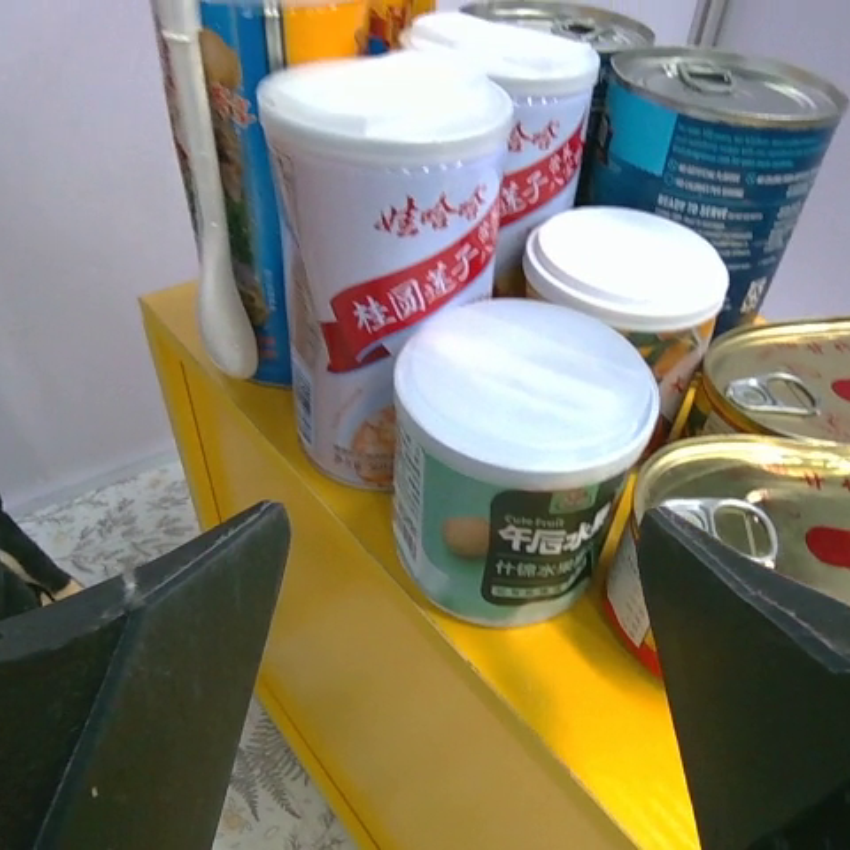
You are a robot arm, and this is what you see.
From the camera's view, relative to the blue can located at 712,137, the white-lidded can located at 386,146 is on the left.
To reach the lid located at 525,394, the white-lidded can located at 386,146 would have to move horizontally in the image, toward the right.
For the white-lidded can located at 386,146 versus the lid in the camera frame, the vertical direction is up.
